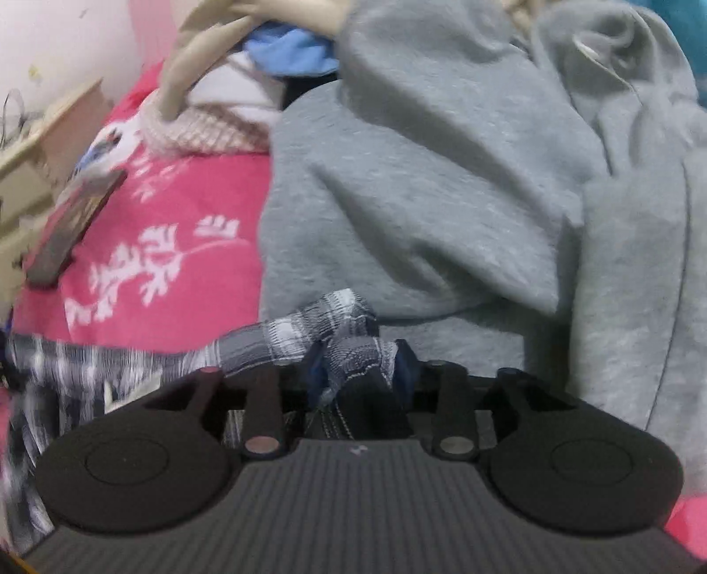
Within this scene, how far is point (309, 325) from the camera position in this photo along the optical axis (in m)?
0.14

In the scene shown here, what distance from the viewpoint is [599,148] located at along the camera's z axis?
0.12 m

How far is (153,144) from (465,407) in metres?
0.41

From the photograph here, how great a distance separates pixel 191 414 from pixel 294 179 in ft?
0.46

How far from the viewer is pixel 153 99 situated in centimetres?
36.7

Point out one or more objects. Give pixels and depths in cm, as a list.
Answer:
- grey garment (442, 198): 13.4 cm

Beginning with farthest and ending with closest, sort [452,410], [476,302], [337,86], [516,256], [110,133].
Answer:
[110,133]
[337,86]
[476,302]
[516,256]
[452,410]

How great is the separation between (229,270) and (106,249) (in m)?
0.14

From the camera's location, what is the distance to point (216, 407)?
0.07 metres

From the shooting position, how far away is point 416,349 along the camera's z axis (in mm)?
150

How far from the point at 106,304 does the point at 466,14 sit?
332mm

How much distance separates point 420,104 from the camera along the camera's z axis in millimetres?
141

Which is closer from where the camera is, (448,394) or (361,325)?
(448,394)

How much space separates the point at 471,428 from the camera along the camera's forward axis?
6.1cm

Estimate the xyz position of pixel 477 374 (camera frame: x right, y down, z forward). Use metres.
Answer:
(0.053, 0.046, 0.138)

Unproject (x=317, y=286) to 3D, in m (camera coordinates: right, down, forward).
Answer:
(-0.021, 0.007, 0.164)

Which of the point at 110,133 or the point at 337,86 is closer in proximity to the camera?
the point at 337,86

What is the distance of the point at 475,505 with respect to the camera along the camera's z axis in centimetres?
4.0
